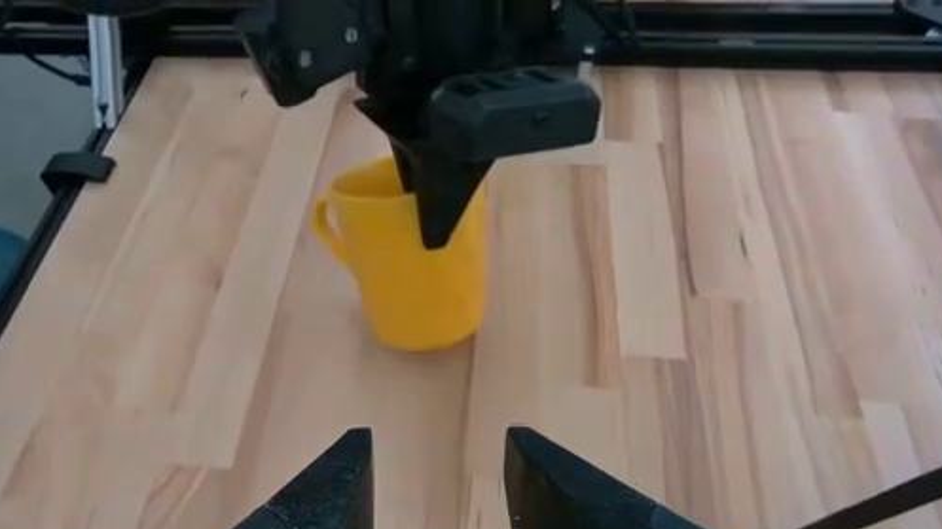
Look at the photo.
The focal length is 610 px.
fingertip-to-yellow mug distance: 24.5 cm
